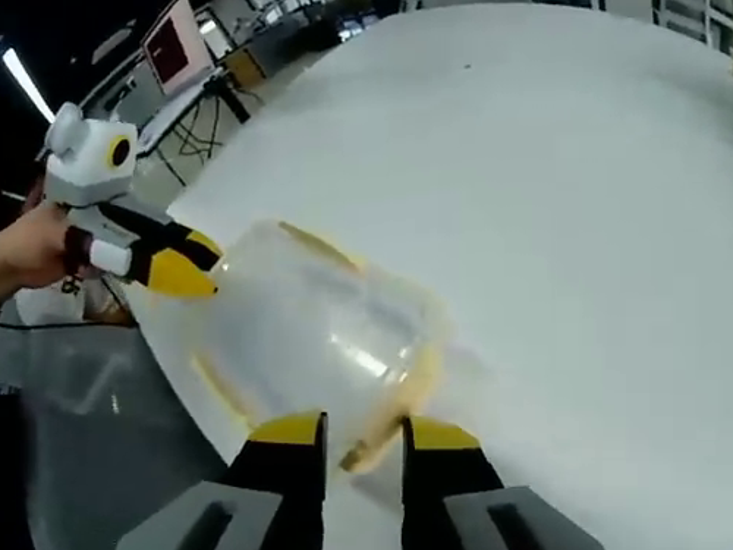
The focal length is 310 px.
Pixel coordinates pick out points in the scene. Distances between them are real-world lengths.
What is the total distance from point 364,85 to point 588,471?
60.0 centimetres

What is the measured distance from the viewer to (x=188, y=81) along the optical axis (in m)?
0.58

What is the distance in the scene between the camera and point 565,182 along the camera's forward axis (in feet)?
0.74

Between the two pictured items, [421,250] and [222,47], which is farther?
[222,47]

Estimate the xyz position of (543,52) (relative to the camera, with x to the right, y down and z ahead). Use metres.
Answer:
(0.304, -0.381, 0.363)

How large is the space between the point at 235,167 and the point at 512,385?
1.771 feet

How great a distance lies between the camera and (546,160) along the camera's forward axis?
24.6cm

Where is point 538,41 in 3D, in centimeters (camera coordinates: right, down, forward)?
(32.5, -43.6, 39.0)

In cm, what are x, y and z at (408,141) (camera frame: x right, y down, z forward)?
(4.9, -15.5, 33.7)

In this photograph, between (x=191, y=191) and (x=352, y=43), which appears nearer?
(x=191, y=191)

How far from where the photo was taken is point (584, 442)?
0.13 m

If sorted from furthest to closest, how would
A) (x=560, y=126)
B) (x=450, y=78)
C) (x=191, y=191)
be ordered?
(x=191, y=191) > (x=450, y=78) > (x=560, y=126)

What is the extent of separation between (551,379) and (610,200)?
162 millimetres

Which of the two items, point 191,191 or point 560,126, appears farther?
point 191,191

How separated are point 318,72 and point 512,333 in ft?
2.50

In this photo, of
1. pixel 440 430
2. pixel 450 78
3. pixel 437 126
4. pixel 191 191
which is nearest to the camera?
pixel 440 430

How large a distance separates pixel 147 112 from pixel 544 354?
5.39 meters

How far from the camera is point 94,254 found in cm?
15.0

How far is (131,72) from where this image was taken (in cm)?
300.9

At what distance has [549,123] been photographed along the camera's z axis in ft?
0.88

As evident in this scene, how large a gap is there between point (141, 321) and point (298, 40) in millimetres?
4983

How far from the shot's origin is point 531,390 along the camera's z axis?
160 millimetres

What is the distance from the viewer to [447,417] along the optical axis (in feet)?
0.57
